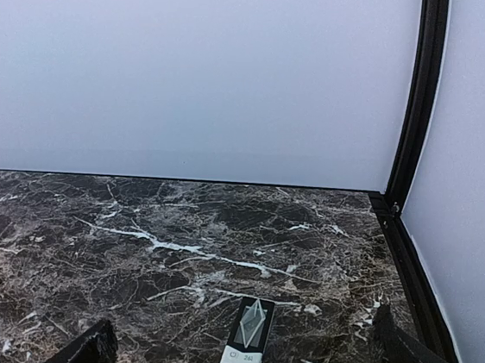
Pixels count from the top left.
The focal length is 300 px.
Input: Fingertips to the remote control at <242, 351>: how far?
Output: Roughly 12.7 cm
